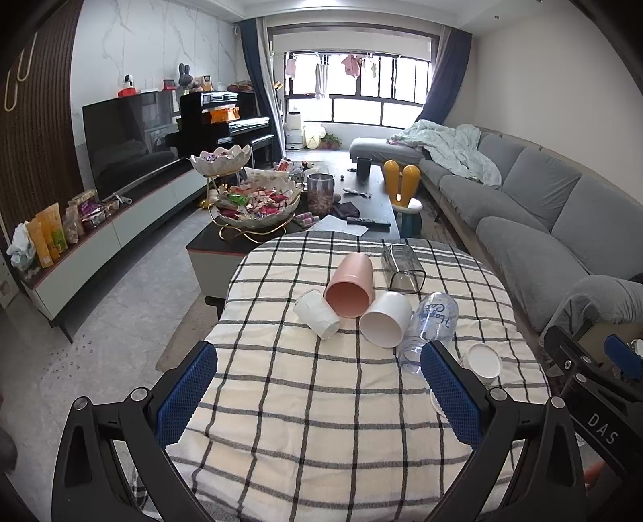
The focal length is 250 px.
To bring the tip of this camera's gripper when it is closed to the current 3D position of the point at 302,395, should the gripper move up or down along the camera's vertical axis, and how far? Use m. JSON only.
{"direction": "down", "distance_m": 0.123}

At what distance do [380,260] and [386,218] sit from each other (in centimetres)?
46.5

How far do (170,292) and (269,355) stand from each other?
1.079 meters

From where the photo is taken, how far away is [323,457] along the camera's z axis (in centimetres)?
22.4

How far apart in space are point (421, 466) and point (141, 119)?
239.8 centimetres

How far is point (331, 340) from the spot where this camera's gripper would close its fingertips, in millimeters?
243

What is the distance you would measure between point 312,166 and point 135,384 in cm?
127.1

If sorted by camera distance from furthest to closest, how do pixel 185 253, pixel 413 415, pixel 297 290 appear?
pixel 185 253 > pixel 297 290 > pixel 413 415

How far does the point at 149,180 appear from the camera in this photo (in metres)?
1.588

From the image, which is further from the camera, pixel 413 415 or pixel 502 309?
pixel 502 309

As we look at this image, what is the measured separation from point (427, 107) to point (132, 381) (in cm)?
381.4

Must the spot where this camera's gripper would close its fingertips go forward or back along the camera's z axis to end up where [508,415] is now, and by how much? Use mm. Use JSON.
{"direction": "back", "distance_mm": 81}

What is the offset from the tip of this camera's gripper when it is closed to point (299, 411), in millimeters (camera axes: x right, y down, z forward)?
(-23, 138, 141)

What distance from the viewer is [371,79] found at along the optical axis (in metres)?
3.347

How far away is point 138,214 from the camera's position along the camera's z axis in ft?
4.154

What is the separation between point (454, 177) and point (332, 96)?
11.260ft

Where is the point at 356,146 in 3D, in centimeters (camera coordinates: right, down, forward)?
(39.7, -134.0, 235.1)

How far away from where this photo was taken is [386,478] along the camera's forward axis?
0.198m

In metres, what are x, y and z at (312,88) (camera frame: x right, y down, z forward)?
(-0.104, -3.272, 3.499)

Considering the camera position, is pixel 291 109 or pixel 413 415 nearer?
pixel 413 415

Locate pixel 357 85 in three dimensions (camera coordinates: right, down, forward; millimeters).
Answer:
(706, -3387, 3471)

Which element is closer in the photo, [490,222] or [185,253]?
[490,222]

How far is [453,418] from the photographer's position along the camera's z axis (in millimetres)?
69

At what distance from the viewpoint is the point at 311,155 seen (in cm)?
363.8

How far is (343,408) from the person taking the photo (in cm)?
27.7

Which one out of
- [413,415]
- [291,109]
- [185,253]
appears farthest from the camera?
[291,109]

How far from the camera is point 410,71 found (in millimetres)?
3108
